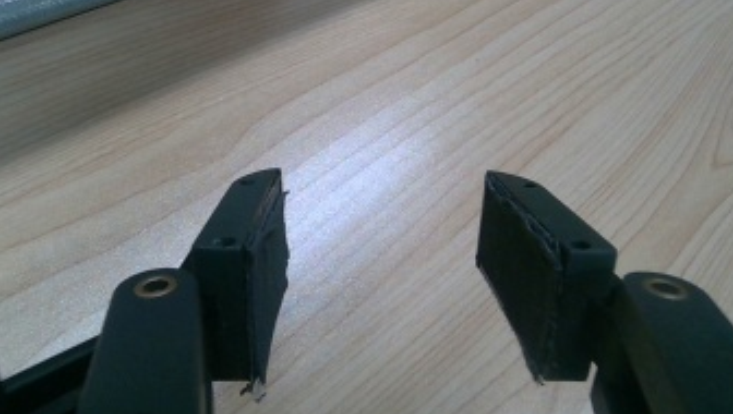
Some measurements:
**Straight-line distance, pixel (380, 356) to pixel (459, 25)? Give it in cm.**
15.6 cm.

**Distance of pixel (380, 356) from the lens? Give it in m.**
0.141 m.

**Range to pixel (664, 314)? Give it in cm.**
6.6 cm.

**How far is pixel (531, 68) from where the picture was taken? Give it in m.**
0.220 m.

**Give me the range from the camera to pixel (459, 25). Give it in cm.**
22.0 cm.

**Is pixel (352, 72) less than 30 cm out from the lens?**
Yes.

